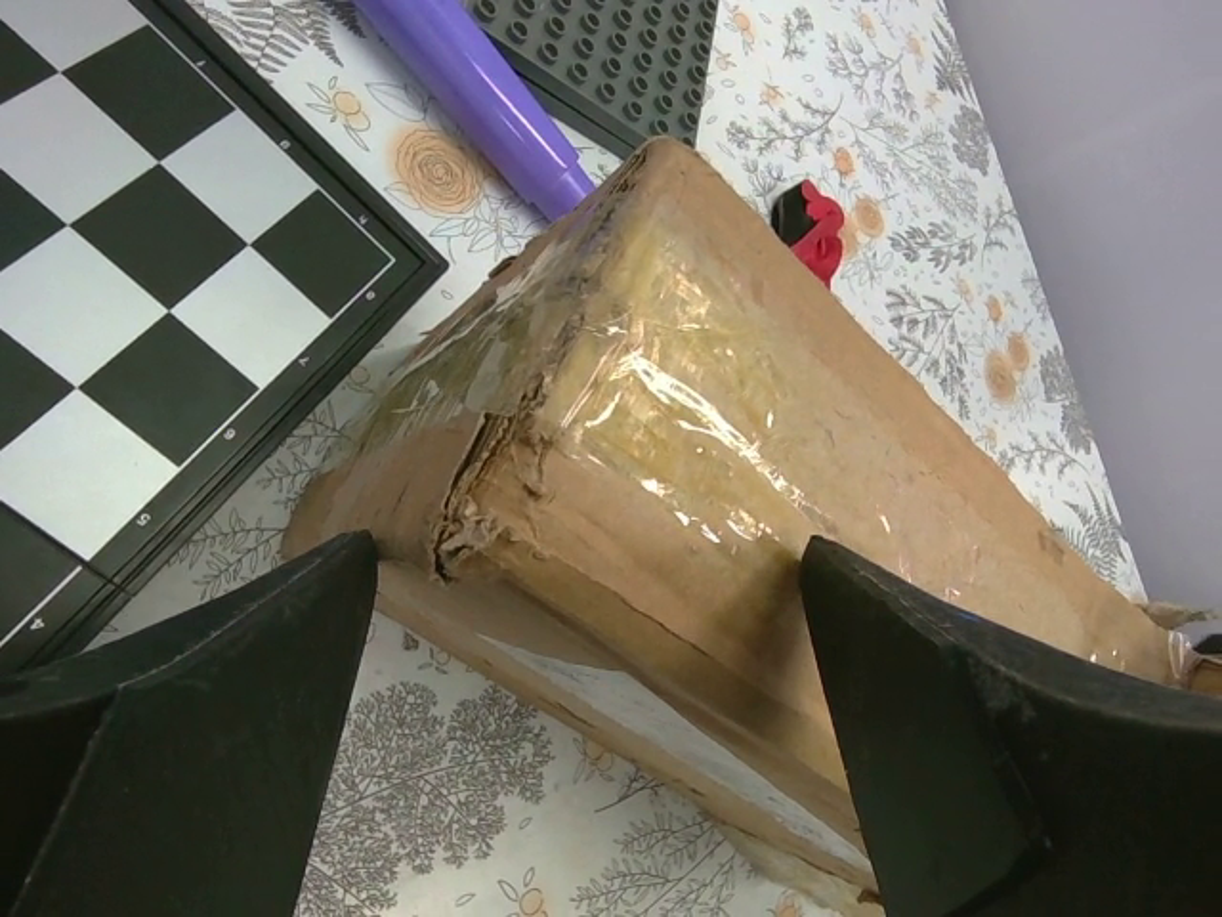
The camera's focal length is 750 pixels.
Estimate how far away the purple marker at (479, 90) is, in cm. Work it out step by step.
True size ≈ 3.0 cm
Edges: (451, 115), (508, 67)
Apparent size = √((508 − 451)² + (115 − 67)²) = 75 px
Depth = focal length × true size ÷ apparent size = 750 × 3.0 ÷ 75 = 30.0 cm
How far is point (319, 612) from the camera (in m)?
0.120
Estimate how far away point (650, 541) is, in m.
0.128
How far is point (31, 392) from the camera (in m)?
0.208
